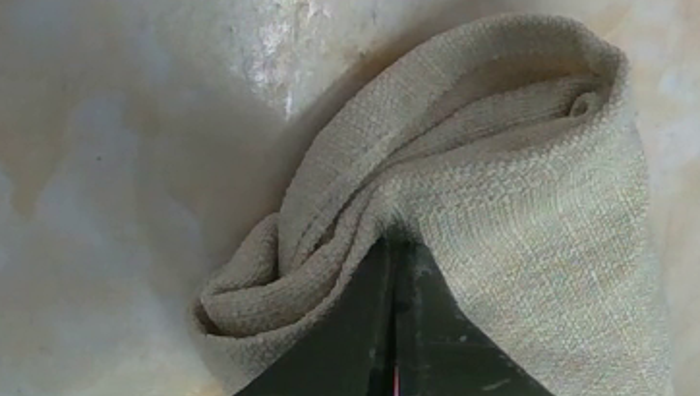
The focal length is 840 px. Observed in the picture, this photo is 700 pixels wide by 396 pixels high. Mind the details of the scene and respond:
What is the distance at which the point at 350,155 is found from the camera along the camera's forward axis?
138mm

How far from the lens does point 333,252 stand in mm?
137

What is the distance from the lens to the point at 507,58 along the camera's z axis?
142 mm

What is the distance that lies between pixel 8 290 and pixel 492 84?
3.33 inches

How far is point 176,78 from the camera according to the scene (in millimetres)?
125

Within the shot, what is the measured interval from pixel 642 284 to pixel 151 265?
96mm

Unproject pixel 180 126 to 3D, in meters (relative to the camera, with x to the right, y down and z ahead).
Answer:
(-0.026, -0.011, 0.130)

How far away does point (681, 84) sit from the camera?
18.0 centimetres

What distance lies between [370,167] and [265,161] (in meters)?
0.017

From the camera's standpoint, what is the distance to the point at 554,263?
0.155 m

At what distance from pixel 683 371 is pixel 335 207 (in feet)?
0.500

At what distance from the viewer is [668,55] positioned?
0.568 feet

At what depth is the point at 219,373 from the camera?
14.6 centimetres

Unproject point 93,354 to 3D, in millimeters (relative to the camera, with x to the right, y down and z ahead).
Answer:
(-42, 26, 143)

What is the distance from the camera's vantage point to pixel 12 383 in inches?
5.44

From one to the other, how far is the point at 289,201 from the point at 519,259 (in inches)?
1.70

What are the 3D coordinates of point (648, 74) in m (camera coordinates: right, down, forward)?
(0.064, -0.026, 0.173)
